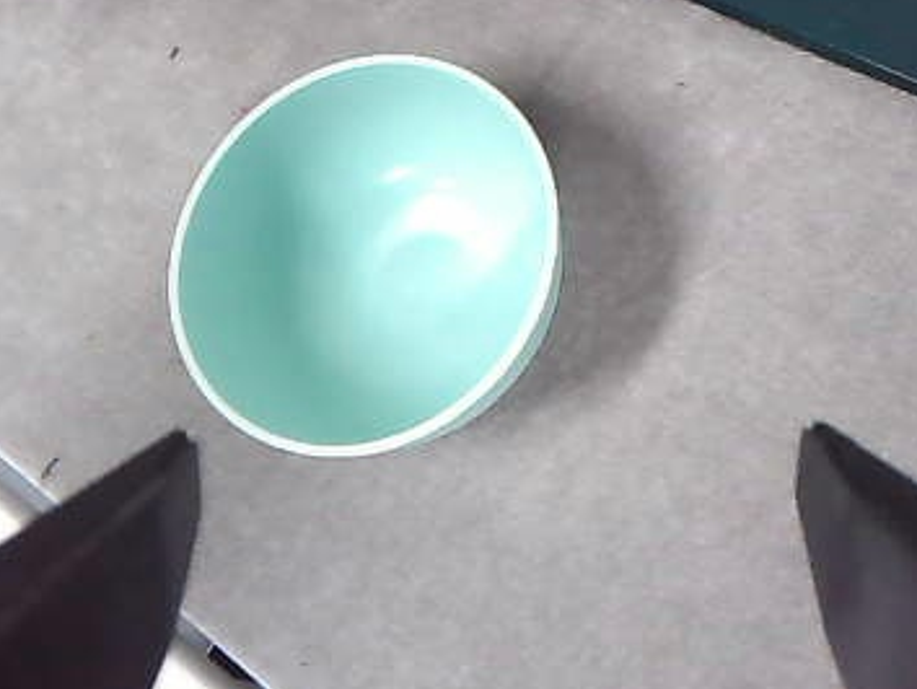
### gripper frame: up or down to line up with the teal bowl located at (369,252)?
Down.

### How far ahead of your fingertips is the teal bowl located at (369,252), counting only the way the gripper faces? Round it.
Approx. 10 in.

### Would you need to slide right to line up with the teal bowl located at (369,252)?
no

